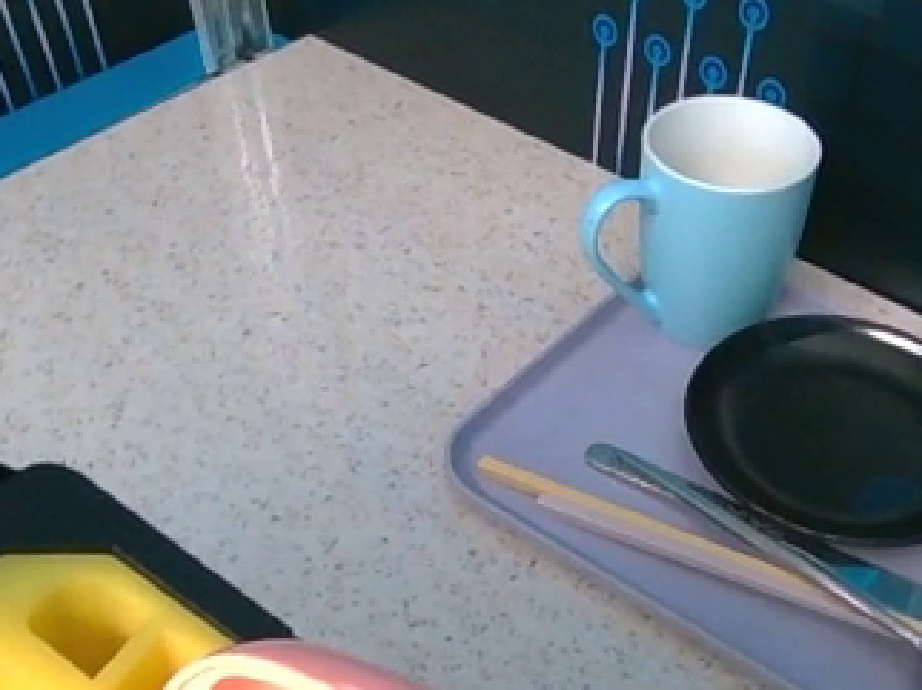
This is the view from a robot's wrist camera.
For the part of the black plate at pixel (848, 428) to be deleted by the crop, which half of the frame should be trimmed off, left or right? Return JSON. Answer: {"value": "right"}
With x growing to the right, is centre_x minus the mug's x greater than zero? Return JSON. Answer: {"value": "no"}
